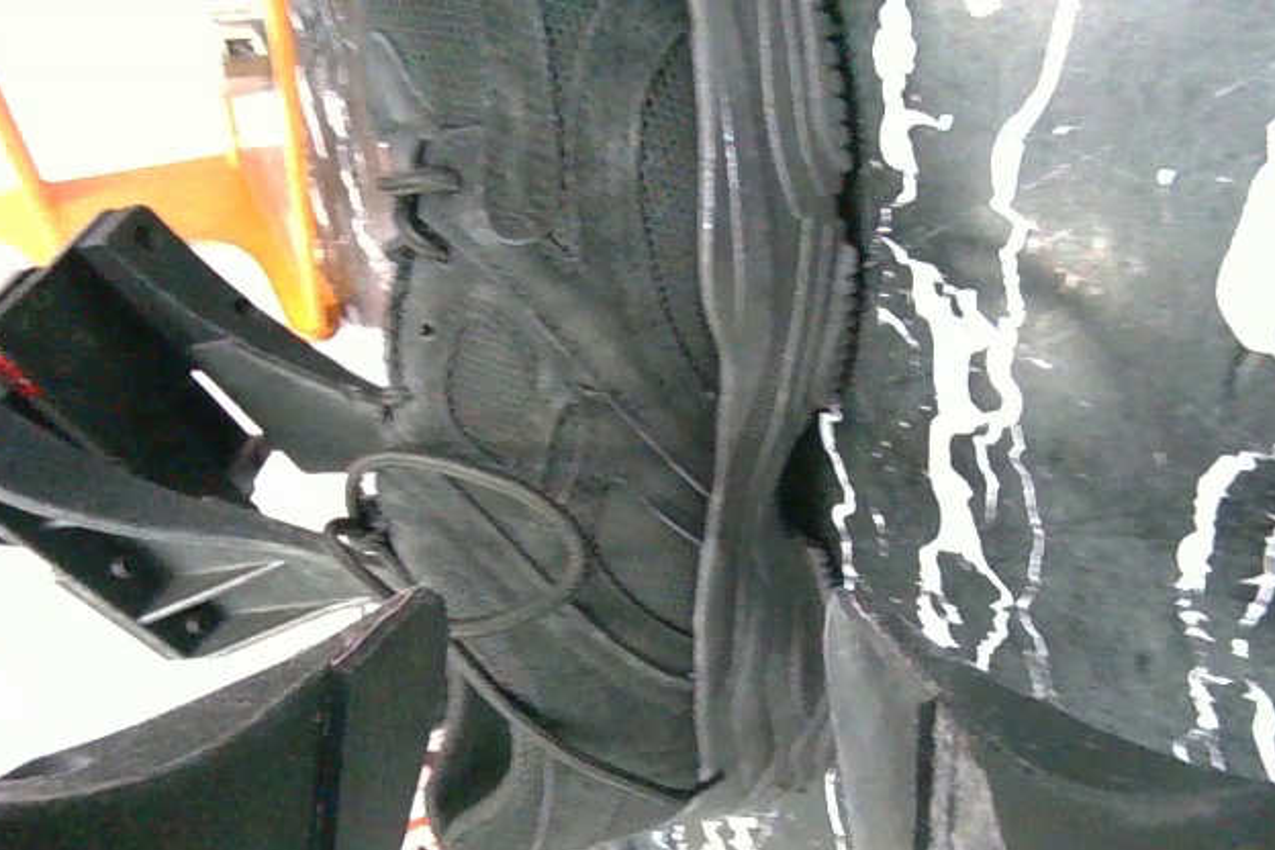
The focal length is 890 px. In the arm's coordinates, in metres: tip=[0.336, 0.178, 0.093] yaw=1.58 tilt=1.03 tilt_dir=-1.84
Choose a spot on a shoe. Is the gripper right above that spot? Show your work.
Shoe: at (624, 274)
Spot straight below the gripper: (956, 463)
Offset right in the image ≈ -0.047 m
Offset up in the image ≈ 0.036 m
Image right, in the arm's axes = (cos(yaw), sin(yaw)) = (cos(1.58), sin(1.58)) = (-0.009, 1.000)
Image up, in the arm's axes = (-sin(yaw), cos(yaw)) = (-1.000, -0.009)
Move = offset right × image right + offset up × image up = -0.047 × (-0.009, 1.000) + 0.036 × (-1.000, -0.009) = (-0.036, -0.047) m
Goal = tip + move = (0.336, 0.178) + (-0.036, -0.047) = (0.300, 0.131) m
Distance to move = √((-0.036)² + (-0.047)²) = 0.059 m
Lined up (within 0.02 m)? 0.059 ≥ 0.02, so no
